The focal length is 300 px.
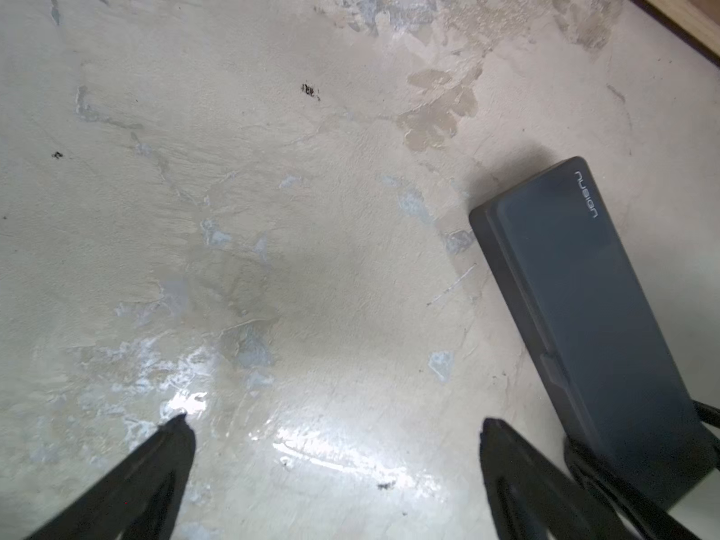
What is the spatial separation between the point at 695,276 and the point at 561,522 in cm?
26.1

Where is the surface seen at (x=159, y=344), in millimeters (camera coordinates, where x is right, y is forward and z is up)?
(-102, 147, -35)

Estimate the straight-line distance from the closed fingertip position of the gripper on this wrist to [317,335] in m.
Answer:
0.075

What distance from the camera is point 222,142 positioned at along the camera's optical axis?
6.26 inches

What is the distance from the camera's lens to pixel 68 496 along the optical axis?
0.135 meters

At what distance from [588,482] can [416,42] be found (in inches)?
10.62

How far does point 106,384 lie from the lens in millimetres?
141

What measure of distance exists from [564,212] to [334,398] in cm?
16.3

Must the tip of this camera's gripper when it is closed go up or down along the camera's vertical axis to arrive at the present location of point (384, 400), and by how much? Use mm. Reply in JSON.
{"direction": "down", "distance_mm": 21}

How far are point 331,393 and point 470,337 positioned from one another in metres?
0.089

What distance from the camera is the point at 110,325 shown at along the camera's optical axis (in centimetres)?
14.2

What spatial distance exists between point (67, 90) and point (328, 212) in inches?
5.65

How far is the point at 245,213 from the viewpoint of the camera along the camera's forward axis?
0.527ft

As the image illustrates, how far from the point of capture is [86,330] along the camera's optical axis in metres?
0.140

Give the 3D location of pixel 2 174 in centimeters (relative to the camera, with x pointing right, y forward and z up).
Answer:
(-17.3, 13.3, 4.3)

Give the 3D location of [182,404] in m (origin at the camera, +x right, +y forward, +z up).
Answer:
(-0.090, 0.149, -0.064)

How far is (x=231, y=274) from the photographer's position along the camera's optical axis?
15.8 centimetres

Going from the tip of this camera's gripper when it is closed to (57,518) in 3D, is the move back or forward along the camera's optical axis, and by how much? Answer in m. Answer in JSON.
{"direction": "back", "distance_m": 0.041}

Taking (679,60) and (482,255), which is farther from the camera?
(679,60)

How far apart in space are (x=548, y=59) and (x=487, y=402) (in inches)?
8.63

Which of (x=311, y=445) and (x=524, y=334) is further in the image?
(x=524, y=334)

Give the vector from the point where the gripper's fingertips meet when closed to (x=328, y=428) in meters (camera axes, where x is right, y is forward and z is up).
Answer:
(-0.012, 0.070, -0.033)

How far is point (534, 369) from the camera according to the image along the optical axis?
0.200 metres

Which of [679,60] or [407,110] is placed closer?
[407,110]

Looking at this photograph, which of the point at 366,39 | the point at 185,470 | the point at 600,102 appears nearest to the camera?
the point at 185,470

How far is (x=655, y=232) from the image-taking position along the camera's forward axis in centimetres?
23.0

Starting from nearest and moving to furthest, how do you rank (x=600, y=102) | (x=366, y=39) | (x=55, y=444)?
1. (x=55, y=444)
2. (x=366, y=39)
3. (x=600, y=102)
